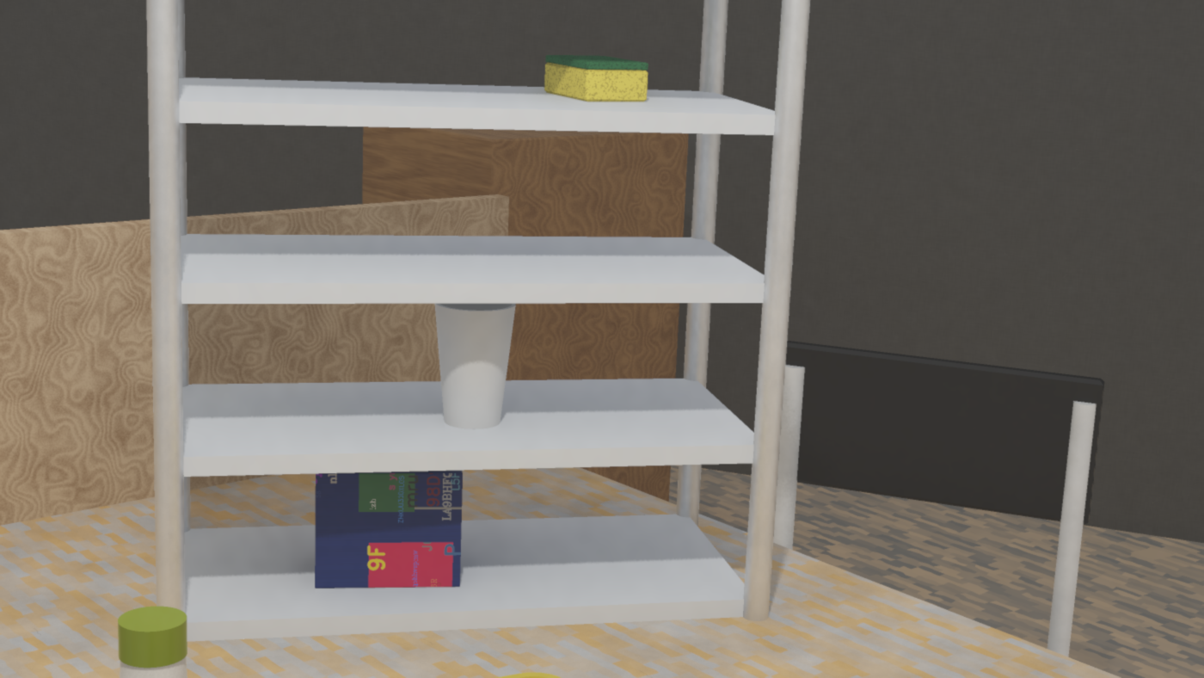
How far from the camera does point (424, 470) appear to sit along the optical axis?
1.315 m

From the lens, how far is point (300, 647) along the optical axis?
1303 millimetres

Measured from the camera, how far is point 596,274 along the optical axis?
1.349 metres

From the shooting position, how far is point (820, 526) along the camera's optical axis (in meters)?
4.179

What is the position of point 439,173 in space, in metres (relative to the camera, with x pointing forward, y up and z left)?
(3.414, 0.334, 0.329)

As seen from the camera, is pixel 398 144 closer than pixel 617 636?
No

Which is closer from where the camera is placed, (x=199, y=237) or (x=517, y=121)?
(x=517, y=121)

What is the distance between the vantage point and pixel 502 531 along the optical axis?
1.538 metres

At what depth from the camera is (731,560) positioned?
5.030ft

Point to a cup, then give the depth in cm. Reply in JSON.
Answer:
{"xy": [474, 360], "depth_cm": 136.1}

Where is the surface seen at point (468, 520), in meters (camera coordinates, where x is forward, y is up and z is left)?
(1.562, -0.168, 0.123)

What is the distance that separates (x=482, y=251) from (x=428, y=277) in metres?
0.130

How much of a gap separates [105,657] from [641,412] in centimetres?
48.0

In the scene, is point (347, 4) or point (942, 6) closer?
point (942, 6)

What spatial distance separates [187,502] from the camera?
1497 millimetres

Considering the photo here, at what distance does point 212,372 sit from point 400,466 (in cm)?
41.6

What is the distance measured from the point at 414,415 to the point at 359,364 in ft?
1.207

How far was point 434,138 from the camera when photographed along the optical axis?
3412 mm
